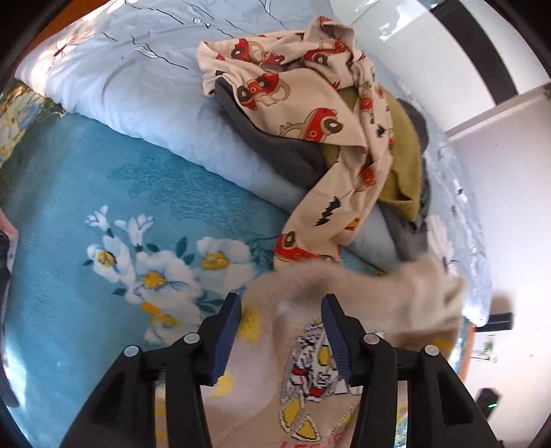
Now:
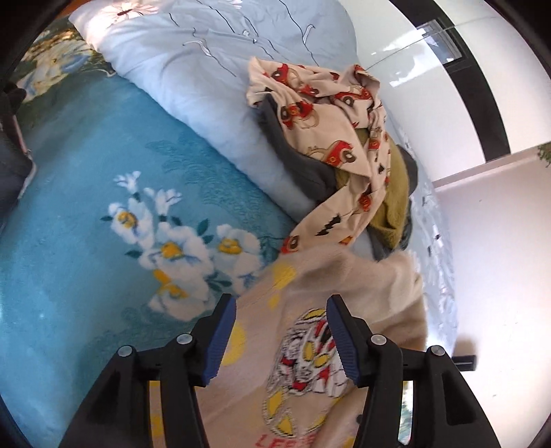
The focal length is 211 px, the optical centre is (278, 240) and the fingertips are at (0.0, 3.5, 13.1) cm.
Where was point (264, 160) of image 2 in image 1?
[234, 154]
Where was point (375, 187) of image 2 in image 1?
[376, 155]
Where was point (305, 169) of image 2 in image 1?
[282, 154]
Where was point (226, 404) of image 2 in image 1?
[235, 423]
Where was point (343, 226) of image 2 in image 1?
[345, 210]
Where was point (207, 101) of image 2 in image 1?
[156, 107]
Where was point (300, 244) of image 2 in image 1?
[298, 239]
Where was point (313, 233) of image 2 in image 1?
[311, 224]
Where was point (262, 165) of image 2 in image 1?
[233, 160]
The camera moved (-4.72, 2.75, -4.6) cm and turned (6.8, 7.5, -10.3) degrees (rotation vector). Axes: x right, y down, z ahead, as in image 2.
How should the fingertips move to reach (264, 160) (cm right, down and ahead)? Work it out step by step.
Match in image 1: (234, 154)
Lens distortion: small
Corrected for the turn = (234, 154) rotated by (-6.8, -7.5, 10.3) degrees = (221, 171)
Shift in x = 221 − 264 = -43 px
Pixels from centre = 221 − 278 = -57 px
Depth = (focal length × move right − pixels from centre × move ahead) / shift = (211 × (-4.72) − (-57) × (-4.6)) / (-43) = (-995.92 − 262.2) / (-43) = -1258.12 / (-43) = 29.3 cm
Right of the camera ≈ -2.0 cm
Down from the camera ≈ -11.6 cm
From the fingertips = (right, down, depth) − fingertips = (-2.0, -11.6, 29.3) − (0.0, 3.5, 13.1) = (-2.0, -15.1, 16.2) cm
Between the fingers? no
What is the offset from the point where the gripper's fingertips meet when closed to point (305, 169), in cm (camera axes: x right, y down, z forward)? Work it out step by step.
Match in image 1: (282, 154)
Lens distortion: small
Corrected for the turn = (282, 154) rotated by (-6.8, -7.5, 10.3) degrees = (267, 181)
Shift in x = 267 − 305 = -38 px
Pixels from centre = 267 − 278 = -11 px
Depth = (focal length × move right − pixels from centre × move ahead) / shift = (211 × (-4.72) − (-11) × (-4.6)) / (-38) = (-995.92 − 50.6) / (-38) = -1046.52 / (-38) = 27.5 cm
Right of the camera ≈ 3.7 cm
Down from the camera ≈ -9.6 cm
From the fingertips = (right, down, depth) − fingertips = (3.7, -9.6, 27.5) − (0.0, 3.5, 13.1) = (3.7, -13.1, 14.4) cm
Between the fingers? no
